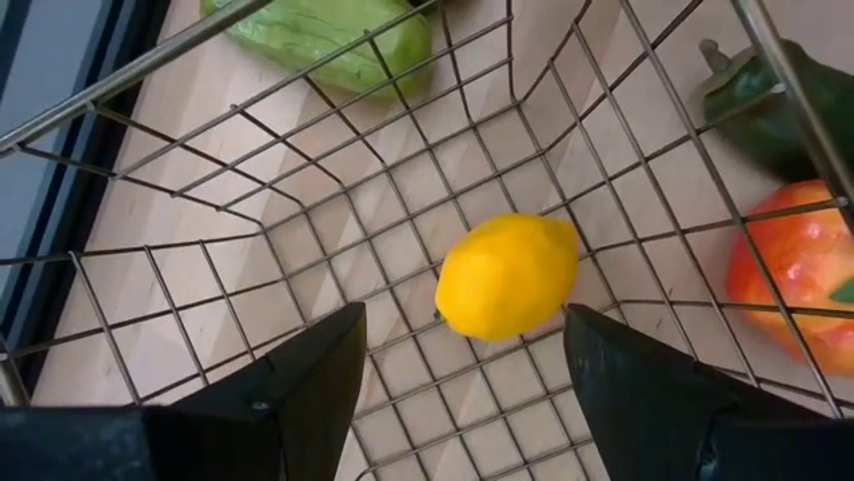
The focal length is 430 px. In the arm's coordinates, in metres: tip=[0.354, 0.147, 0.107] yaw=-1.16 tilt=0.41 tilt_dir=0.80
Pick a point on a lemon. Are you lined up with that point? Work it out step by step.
Lemon: at (507, 275)
Going straight down, the gripper lands at: (484, 294)
Gap right in the image ≈ 0.009 m
Gap up in the image ≈ 0.008 m
Image right, in the arm's axes = (cos(yaw), sin(yaw)) = (cos(-1.16), sin(-1.16)) = (0.399, -0.917)
Image up, in the arm's axes = (-sin(yaw), cos(yaw)) = (0.917, 0.399)
Move = gap right · image right + gap up · image up = 0.009 · (0.399, -0.917) + 0.008 · (0.917, 0.399) = (0.011, -0.005) m
Goal = tip + move = (0.354, 0.147) + (0.011, -0.005) = (0.365, 0.142) m
Distance to move = √(0.011² + (-0.005)²) = 0.012 m
Lined up (within 0.02 m)? 0.012 < 0.02, so yes
